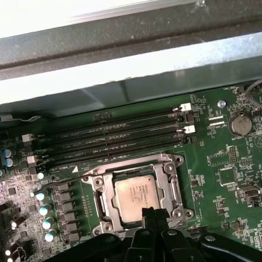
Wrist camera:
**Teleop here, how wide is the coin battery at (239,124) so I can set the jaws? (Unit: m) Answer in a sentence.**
The span of the coin battery at (239,124) from edge to edge is 0.023 metres.

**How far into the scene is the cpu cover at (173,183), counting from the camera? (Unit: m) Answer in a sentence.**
In camera coordinates, the cpu cover at (173,183) has a depth of 0.209 metres.

